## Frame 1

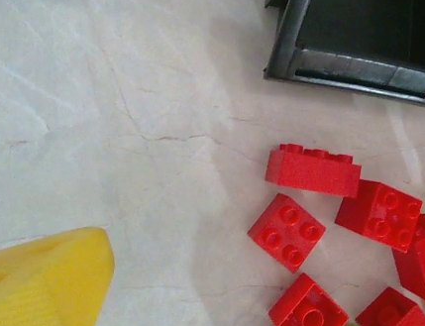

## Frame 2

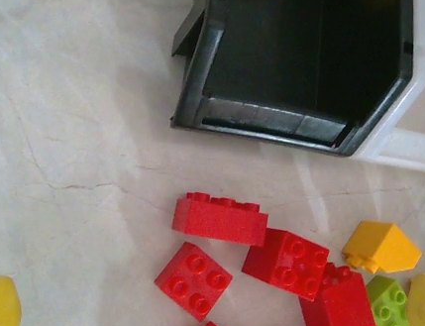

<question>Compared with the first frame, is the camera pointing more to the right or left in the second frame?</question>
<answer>right</answer>
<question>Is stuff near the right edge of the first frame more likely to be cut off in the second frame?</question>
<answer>no</answer>
